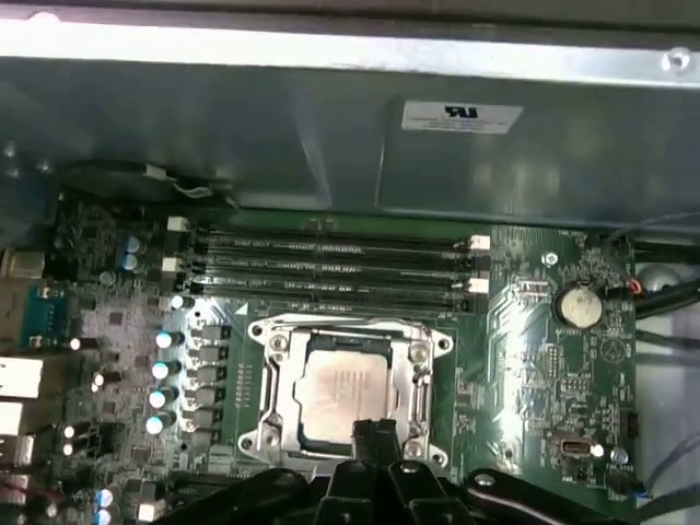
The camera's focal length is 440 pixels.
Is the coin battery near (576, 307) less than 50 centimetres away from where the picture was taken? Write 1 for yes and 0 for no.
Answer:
1
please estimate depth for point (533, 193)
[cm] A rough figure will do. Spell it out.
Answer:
eighteen centimetres
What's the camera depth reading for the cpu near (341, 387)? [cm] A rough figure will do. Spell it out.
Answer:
twenty-one centimetres
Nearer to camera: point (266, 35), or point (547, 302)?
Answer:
point (266, 35)
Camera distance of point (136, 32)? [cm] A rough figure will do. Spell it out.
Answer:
eight centimetres
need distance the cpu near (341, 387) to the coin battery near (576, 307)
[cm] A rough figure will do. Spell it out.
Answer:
twelve centimetres
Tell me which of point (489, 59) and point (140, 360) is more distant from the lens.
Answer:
point (140, 360)
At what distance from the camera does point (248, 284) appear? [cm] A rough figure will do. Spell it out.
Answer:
twenty-two centimetres
